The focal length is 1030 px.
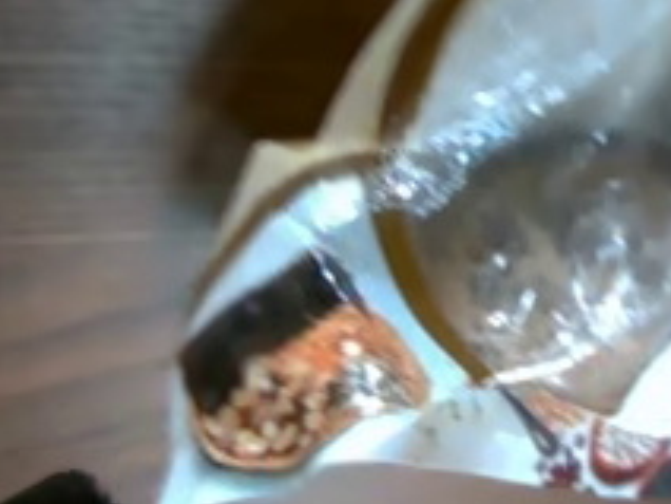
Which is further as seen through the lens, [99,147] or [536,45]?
[99,147]

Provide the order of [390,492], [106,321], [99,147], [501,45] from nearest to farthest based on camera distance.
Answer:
[501,45] → [99,147] → [106,321] → [390,492]

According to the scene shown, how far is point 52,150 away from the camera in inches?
6.12

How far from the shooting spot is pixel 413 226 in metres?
0.143

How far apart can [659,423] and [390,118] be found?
75 mm

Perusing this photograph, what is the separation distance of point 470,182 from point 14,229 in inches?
2.74

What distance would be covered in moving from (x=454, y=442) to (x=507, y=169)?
52mm

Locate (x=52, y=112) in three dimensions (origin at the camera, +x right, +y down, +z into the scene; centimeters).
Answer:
(-3.7, -1.9, 15.1)

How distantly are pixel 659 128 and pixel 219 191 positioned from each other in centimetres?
6.8

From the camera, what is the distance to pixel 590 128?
13.5cm

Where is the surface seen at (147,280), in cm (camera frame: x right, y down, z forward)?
(-2.9, 0.4, 17.7)

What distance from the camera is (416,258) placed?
0.477 feet

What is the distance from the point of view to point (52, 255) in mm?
171

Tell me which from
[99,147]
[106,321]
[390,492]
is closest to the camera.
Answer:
[99,147]

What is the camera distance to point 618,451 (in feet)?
0.566

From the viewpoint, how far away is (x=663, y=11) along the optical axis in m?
0.124

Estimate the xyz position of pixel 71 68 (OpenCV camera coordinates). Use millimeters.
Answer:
(-34, -25, 146)

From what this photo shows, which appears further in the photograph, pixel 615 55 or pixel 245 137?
pixel 245 137

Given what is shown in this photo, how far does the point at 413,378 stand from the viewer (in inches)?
6.21

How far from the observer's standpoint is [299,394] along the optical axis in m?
0.156

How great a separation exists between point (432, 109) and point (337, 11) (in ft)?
0.071

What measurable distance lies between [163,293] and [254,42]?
0.052 meters
